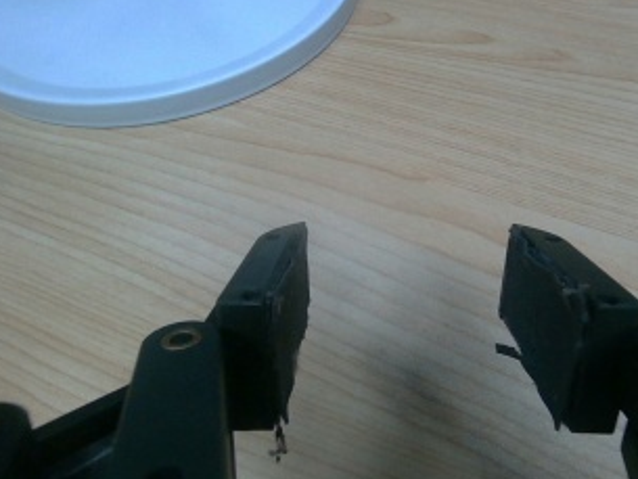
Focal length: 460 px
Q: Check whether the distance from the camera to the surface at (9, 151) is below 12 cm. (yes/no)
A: no
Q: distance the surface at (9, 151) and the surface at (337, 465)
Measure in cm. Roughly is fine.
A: Best guess: 18 cm.
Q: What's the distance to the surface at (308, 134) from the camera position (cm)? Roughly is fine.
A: Maybe 19 cm.
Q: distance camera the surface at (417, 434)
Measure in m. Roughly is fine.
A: I'd say 0.12 m.
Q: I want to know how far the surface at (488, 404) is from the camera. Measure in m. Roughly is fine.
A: I'd estimate 0.13 m.
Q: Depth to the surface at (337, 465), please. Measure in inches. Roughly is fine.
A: About 5 in from the camera.
